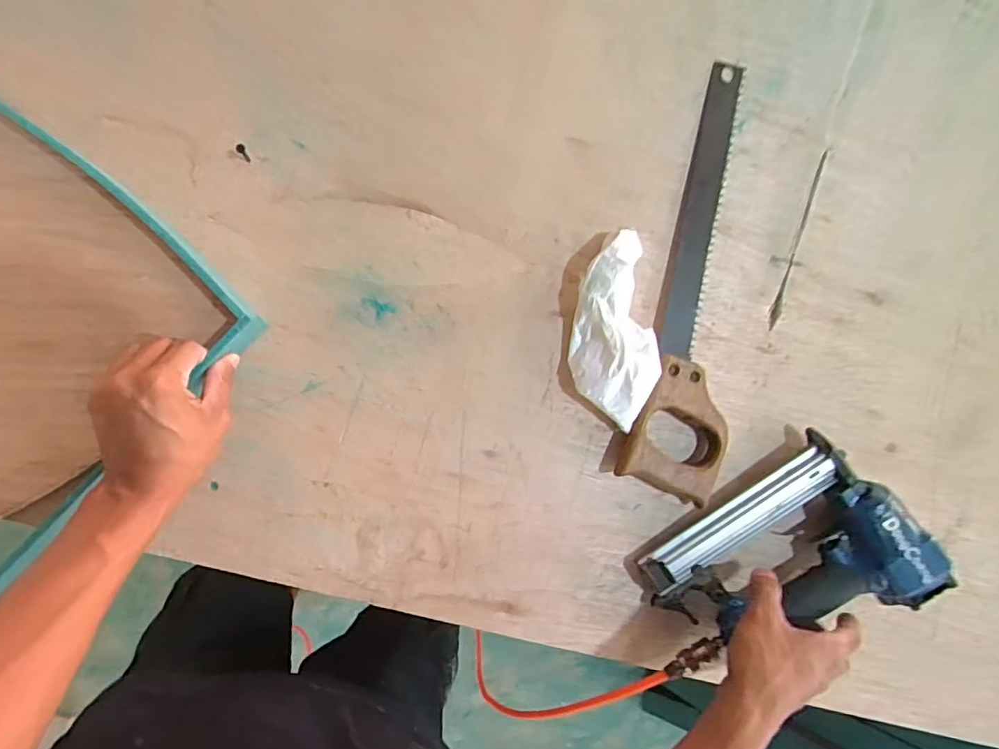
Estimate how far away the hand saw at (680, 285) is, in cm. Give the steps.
Edges: (744, 69), (638, 479)
Physical size ≈ 37.8 cm
Size in pixels = sqrt((744 - 638)^2 + (479 - 69)^2) = 423 px
Focal length ≈ 550 px
Distance = focal length * physical size / size in pixels = 550 * 37.8 / 423 = 49.1 cm
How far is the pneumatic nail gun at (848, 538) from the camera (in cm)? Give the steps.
Edges: (638, 565), (953, 567)
Physical size ≈ 27.7 cm
Size in pixels = sqrt((953 - 638)^2 + (567 - 565)^2) = 315 px
Distance = focal length * physical size / size in pixels = 550 * 27.7 / 315 = 48.4 cm
